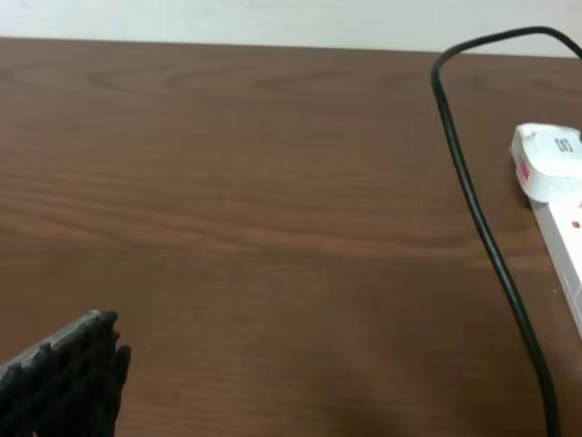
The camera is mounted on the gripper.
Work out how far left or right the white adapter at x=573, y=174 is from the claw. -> 152mm to the right
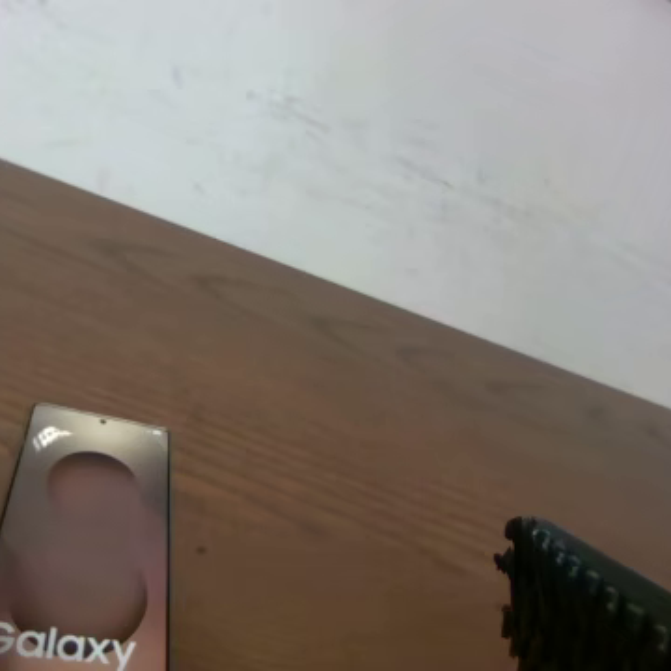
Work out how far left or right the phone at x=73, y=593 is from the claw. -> 74mm to the left
